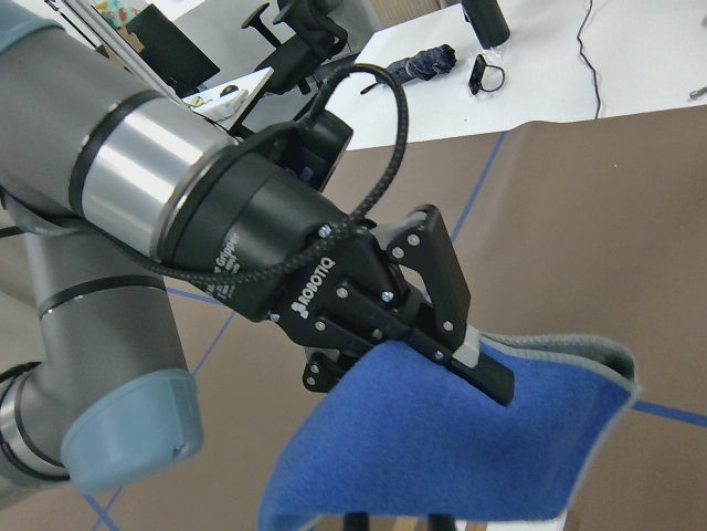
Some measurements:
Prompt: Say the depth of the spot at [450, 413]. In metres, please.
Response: 0.251 metres

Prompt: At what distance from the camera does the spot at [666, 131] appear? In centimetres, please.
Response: 64.0 centimetres

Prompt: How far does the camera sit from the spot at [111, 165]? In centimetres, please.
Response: 24.2 centimetres

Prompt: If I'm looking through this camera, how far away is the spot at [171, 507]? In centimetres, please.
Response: 76.0 centimetres

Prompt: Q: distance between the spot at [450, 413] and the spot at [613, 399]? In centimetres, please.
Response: 9.6 centimetres

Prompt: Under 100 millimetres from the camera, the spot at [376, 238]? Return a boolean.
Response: false

